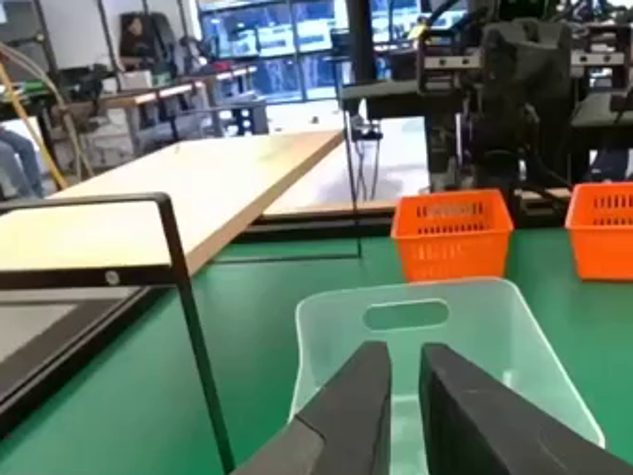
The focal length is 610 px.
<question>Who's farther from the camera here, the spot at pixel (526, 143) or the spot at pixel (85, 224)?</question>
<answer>spot at pixel (526, 143)</answer>
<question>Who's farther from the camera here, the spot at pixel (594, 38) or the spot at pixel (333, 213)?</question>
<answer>spot at pixel (333, 213)</answer>
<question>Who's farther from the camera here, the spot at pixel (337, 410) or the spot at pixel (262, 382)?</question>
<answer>spot at pixel (262, 382)</answer>
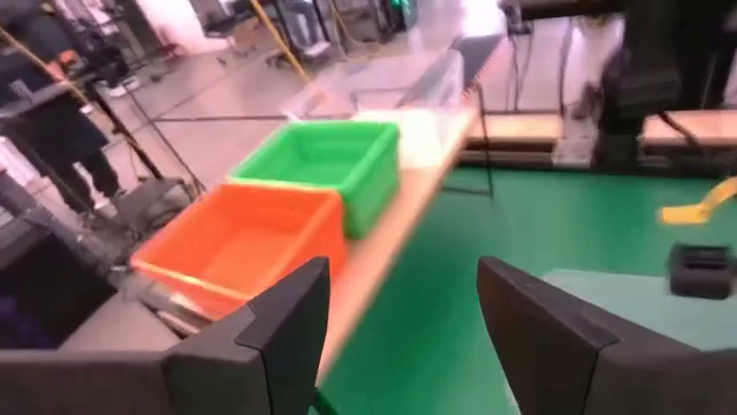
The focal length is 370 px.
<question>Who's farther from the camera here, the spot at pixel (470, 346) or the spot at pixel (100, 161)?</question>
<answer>spot at pixel (100, 161)</answer>
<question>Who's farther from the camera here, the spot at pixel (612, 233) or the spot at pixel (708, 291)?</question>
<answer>spot at pixel (612, 233)</answer>
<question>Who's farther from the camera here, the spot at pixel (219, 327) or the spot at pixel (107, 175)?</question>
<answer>spot at pixel (107, 175)</answer>
